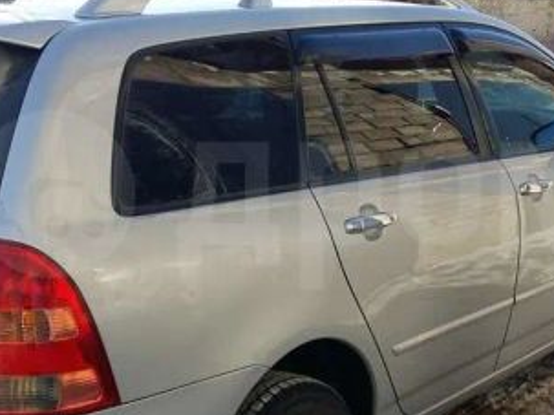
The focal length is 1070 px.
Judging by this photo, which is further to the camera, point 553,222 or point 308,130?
point 553,222

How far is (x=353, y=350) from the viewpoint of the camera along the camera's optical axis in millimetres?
3004

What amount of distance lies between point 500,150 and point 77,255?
1.91 metres

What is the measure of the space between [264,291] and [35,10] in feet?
3.08

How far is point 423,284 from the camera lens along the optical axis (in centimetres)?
323

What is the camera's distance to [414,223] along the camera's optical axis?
320 centimetres

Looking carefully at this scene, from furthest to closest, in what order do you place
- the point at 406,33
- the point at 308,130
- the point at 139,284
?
1. the point at 406,33
2. the point at 308,130
3. the point at 139,284

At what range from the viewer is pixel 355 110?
322 cm

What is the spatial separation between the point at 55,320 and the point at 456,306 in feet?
5.08

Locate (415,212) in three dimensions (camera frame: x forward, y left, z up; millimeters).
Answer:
(3216, -416, -17)

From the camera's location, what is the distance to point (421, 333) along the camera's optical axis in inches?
129

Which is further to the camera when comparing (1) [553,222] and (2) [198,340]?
(1) [553,222]

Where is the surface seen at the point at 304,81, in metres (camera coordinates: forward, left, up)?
(3.08, -0.08, 0.36)

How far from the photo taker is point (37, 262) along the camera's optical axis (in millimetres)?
2252

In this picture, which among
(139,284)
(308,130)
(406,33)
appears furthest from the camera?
(406,33)

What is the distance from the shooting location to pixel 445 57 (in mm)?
3709

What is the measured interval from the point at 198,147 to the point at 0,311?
69cm

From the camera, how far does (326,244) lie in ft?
9.46

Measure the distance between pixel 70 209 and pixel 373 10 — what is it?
1.56 metres

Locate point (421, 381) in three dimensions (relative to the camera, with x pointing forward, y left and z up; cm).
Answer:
(334, -45, -54)

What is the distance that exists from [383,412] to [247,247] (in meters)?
0.85

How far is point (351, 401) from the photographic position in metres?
3.17

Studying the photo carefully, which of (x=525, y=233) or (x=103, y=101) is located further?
(x=525, y=233)
